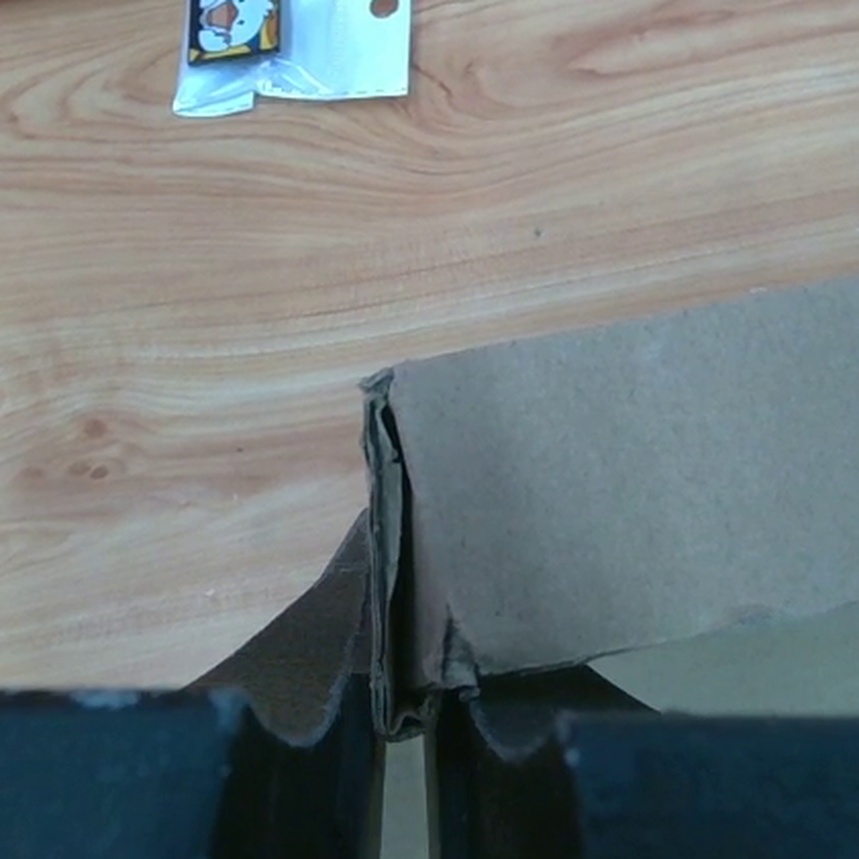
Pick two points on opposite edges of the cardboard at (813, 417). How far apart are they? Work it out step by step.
Physical size ≈ 2.8 cm
Edge pixels: (788, 289), (849, 602)
Size in pixels = √((849 − 788)² + (602 − 289)²) = 319 px
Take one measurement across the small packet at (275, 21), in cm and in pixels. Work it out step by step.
Physical size ≈ 6.1 cm
Edge pixels: (184, 32), (411, 7)
Size in pixels = √((411 − 184)² + (32 − 7)²) = 228 px
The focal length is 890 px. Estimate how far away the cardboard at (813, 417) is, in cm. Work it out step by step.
Distance = focal length × physical size ÷ size in pixels = 890 × 2.8 ÷ 319 = 7.8 cm
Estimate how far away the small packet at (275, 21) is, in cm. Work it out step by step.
Distance = focal length × physical size ÷ size in pixels = 890 × 6.1 ÷ 228 = 23.8 cm
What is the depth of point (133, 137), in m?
0.238
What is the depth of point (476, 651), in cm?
7.5
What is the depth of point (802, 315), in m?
0.081
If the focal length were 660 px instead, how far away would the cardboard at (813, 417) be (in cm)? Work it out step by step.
Distance = focal length × physical size ÷ size in pixels = 660 × 2.8 ÷ 319 = 5.8 cm
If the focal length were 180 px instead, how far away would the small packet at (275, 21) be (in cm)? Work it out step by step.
Distance = focal length × physical size ÷ size in pixels = 180 × 6.1 ÷ 228 = 4.8 cm
